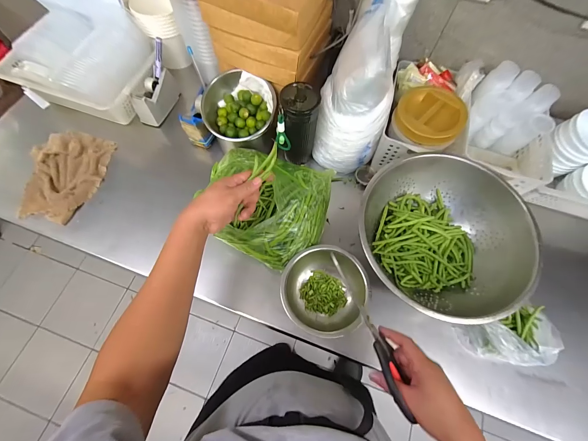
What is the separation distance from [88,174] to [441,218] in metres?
0.860

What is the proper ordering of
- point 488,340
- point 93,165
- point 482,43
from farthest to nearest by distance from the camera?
point 93,165 > point 482,43 > point 488,340

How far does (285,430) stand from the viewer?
278 millimetres

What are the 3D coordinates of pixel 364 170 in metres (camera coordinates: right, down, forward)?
(0.185, -0.132, 0.715)

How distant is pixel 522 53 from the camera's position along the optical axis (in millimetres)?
605

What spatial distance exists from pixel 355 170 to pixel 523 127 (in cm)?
38.7

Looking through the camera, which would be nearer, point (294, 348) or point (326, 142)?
point (326, 142)

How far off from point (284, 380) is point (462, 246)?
475mm

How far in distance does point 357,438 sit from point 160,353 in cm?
25.3

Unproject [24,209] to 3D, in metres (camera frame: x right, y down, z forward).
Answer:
(-0.640, -0.027, 0.647)

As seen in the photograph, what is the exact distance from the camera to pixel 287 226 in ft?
1.787

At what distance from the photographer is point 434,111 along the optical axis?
0.583m

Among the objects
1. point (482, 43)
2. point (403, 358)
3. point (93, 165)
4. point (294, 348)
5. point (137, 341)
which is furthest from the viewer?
point (294, 348)

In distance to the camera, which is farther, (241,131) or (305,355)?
(305,355)

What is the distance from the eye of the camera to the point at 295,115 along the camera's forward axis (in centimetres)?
57.6

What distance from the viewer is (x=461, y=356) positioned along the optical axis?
1.814ft

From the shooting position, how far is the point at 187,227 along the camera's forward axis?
1.351ft

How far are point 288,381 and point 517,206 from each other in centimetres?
52.9

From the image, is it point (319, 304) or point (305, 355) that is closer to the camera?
point (319, 304)

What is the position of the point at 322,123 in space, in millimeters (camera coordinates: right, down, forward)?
(64, -214, 604)

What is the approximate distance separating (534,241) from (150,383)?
0.664 metres

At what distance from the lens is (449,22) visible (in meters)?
0.608

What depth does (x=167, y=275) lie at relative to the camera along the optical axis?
382 mm
